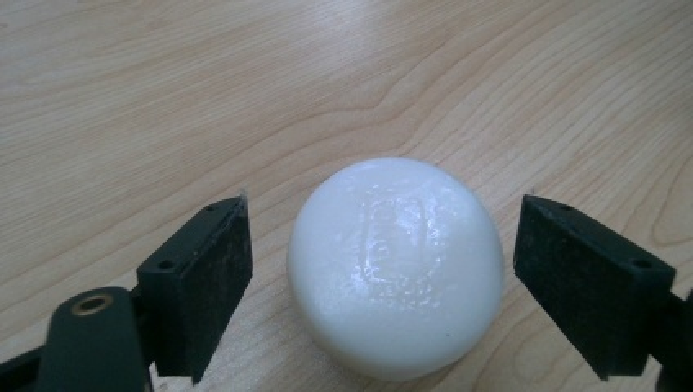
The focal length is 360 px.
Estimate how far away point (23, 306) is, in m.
0.129
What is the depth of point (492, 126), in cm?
16.3
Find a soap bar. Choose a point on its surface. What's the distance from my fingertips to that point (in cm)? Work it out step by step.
Where the fingertips would meet: pixel (376, 219), depth ~ 11.4 cm
Soap bar: pixel (396, 257), depth ~ 9.8 cm
Ahead = object depth - fingertip depth = 9.8 - 11.4 = -1.6 cm
Right of the fingertips ~ 0.4 cm
Down from the fingertips ~ 0.9 cm
Total distance = sqrt(ahead**2 + right**2 + down**2) = sqrt((-1.6)**2 + 0.4**2 + 0.9**2) = 1.9 cm
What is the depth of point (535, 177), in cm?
15.1
